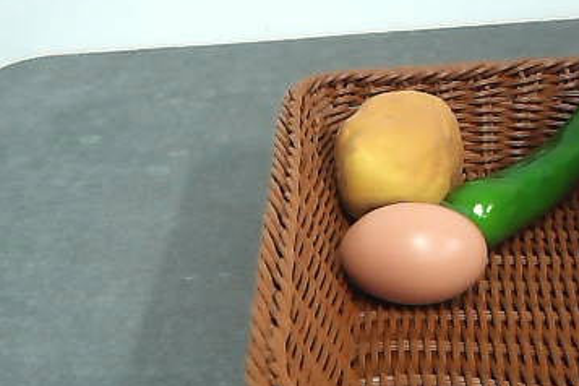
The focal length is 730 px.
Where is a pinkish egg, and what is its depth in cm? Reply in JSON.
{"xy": [416, 253], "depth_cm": 29.7}
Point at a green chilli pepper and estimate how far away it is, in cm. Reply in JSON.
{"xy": [547, 164], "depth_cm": 35.3}
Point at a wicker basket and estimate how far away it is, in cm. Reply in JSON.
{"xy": [304, 359], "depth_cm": 24.8}
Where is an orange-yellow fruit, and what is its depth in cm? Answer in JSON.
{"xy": [399, 153], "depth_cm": 33.8}
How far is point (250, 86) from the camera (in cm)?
61.4
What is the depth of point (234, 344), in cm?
32.8
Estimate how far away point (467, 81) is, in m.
0.41
